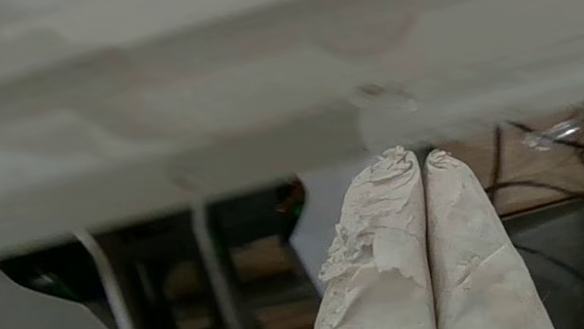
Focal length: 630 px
Q1. I need the actual distance from the spot at (492, 94) to the spot at (229, 322), not the on-screen one.
(A) 49.9 cm (B) 26.1 cm
A1. A

Q2. Under 7.6 cm from the camera, the spot at (165, 176)?
(A) Yes (B) No
A2. B

Q3. Compare the depth of the spot at (219, 293) and the spot at (492, 94). Which is farther?
(A) the spot at (492, 94) (B) the spot at (219, 293)
A3. B

